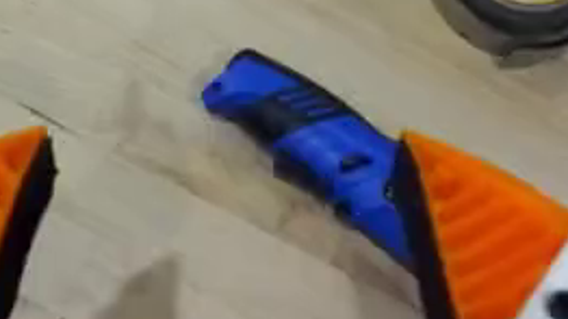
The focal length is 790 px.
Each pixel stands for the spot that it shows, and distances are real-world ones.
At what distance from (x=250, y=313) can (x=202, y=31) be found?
16.6 centimetres

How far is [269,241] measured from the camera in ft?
1.46

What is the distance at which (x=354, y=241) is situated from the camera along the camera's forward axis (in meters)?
0.45

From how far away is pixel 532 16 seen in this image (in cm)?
47.5

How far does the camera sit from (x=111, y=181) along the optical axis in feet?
1.44

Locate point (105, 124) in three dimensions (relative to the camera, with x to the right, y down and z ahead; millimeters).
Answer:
(-103, -20, 447)

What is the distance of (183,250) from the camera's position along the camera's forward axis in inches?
17.16

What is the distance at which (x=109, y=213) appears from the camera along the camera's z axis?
1.424 feet

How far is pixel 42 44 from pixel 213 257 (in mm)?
160

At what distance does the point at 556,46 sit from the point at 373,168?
0.14 m

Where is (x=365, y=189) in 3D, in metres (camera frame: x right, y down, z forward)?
(0.041, 0.015, 0.420)

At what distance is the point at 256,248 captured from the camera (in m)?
0.44

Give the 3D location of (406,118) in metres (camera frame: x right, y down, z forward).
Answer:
(0.070, -0.025, 0.476)

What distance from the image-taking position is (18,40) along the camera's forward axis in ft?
1.48

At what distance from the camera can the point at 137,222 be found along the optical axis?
436 millimetres

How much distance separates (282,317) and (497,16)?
0.21 m
